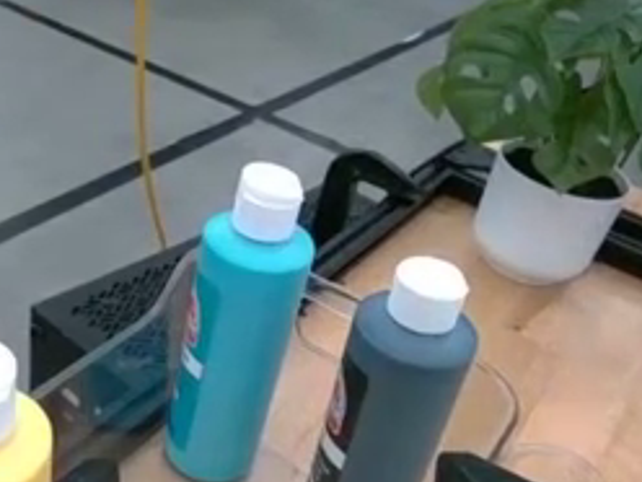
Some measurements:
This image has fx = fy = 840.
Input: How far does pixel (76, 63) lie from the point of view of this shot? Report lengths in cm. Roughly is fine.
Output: about 308 cm
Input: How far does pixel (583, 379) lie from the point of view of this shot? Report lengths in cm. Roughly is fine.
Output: about 58 cm
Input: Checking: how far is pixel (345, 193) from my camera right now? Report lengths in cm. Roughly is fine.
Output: about 72 cm
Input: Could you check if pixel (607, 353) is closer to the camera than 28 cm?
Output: no
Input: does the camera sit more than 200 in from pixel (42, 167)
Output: no
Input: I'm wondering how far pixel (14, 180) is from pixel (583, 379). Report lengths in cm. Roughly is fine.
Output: about 203 cm
